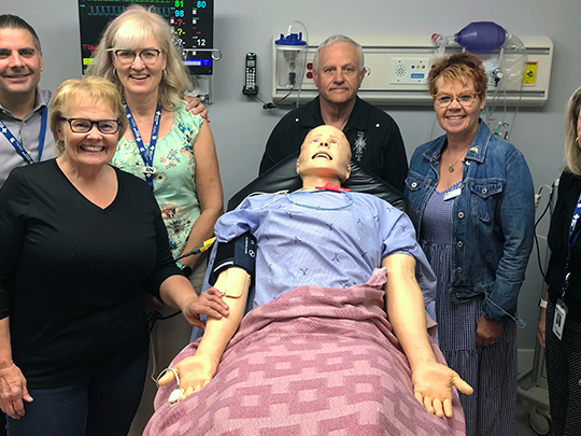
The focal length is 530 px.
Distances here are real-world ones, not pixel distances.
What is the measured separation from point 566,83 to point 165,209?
2256 mm

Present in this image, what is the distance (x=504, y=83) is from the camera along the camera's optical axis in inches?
107

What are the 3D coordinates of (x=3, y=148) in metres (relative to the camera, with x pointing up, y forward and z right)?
(0.23, 1.78, -0.95)

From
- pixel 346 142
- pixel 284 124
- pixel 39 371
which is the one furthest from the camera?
pixel 284 124

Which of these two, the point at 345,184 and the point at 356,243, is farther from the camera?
the point at 345,184

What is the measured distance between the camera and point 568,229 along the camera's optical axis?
1.73 m

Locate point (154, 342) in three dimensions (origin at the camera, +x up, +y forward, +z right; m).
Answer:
(-0.51, 2.17, -0.55)

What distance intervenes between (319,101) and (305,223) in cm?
80

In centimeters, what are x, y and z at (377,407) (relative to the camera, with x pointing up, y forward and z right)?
(-39, 109, 18)

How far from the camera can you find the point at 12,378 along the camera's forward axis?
1.46 meters

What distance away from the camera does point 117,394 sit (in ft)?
5.45

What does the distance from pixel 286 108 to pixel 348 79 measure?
0.77 m

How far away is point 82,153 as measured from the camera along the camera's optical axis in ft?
4.81

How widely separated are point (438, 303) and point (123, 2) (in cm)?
199

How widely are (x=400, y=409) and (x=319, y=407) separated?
0.18m

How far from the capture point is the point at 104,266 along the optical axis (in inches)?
58.5

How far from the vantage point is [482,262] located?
188 cm

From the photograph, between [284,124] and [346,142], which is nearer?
[346,142]

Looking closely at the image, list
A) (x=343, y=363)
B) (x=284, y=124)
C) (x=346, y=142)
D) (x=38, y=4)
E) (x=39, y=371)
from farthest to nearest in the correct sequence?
(x=38, y=4)
(x=284, y=124)
(x=346, y=142)
(x=39, y=371)
(x=343, y=363)

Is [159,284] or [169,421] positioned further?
[159,284]

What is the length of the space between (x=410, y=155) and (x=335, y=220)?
146cm

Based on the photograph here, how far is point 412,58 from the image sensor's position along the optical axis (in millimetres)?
2723

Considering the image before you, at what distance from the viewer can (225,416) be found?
1110 millimetres
